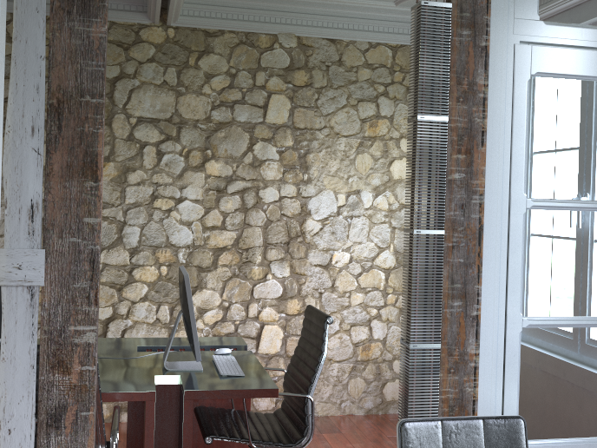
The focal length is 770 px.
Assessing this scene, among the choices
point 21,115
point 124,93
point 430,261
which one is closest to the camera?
point 21,115

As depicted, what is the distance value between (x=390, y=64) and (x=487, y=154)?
124 inches

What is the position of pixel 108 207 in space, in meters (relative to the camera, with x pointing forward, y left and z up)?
(5.34, 1.32, 0.12)

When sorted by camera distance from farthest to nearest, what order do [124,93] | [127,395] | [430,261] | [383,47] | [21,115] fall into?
[383,47] → [124,93] → [127,395] → [430,261] → [21,115]

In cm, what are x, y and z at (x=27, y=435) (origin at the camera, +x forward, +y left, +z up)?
(253, 88, -68)

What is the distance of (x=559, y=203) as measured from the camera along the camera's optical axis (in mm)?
2784

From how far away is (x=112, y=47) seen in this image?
209 inches

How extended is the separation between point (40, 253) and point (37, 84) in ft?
1.80

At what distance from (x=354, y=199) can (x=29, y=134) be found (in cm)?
345

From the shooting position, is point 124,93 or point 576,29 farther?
point 124,93

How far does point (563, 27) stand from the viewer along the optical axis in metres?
2.76

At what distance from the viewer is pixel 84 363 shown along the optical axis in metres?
2.55

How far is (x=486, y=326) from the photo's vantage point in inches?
108

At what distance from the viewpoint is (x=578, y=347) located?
112 inches

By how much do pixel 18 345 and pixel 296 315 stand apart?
3267 mm

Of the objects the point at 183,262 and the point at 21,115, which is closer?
the point at 21,115

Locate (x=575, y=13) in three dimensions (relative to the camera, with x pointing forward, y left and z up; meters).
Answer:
(4.47, -1.64, 1.24)

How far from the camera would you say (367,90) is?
18.7ft

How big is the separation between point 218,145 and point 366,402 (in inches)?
86.6

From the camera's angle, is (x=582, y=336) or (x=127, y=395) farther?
(x=127, y=395)

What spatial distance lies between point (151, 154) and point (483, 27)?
3.18m

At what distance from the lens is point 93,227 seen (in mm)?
2539

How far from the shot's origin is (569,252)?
2.81m
